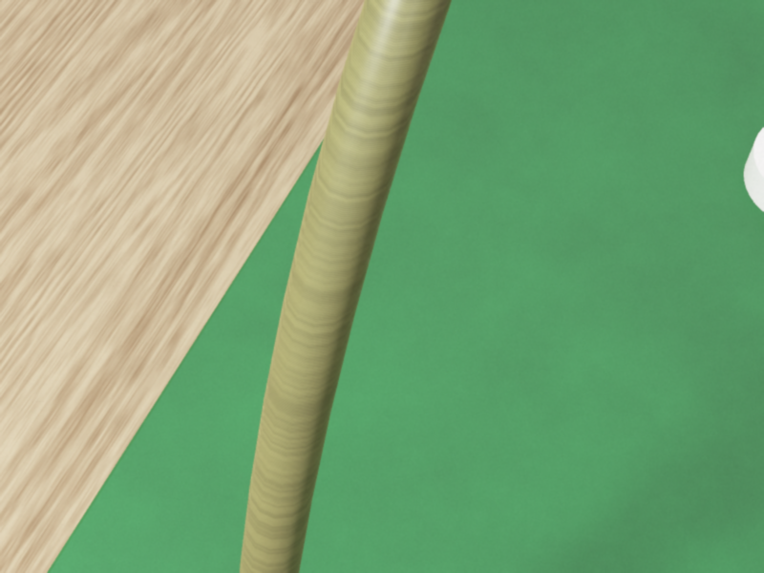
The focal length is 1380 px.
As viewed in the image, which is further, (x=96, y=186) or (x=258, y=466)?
(x=96, y=186)

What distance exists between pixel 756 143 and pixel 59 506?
845mm

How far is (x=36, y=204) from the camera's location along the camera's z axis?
150.3 cm

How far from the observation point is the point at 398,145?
244 millimetres

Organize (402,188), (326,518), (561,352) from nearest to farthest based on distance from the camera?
(326,518)
(561,352)
(402,188)

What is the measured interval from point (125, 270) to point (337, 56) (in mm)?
380

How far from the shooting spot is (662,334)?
0.646m

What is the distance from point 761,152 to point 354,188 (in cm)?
48.1

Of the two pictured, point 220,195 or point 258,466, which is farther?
point 220,195

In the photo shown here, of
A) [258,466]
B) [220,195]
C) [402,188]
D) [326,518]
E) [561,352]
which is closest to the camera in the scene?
[258,466]

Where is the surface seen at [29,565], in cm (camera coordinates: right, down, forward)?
(-32.8, 25.9, 127.9)

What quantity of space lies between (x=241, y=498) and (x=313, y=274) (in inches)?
13.86

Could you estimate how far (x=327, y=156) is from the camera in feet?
0.808

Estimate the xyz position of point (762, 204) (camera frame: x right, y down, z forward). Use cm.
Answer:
(18.9, -4.1, 68.5)

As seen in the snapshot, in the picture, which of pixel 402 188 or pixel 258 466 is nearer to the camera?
pixel 258 466

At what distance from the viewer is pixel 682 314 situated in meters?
0.652

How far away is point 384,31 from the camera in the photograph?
0.762 ft

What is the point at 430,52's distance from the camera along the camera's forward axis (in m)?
0.237

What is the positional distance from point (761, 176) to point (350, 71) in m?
0.479

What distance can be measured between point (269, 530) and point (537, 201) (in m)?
0.406

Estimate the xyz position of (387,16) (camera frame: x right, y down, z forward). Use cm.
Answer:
(0.1, -4.5, 23.1)

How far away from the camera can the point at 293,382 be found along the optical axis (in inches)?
10.77

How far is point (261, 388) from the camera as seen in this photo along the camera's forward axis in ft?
2.044
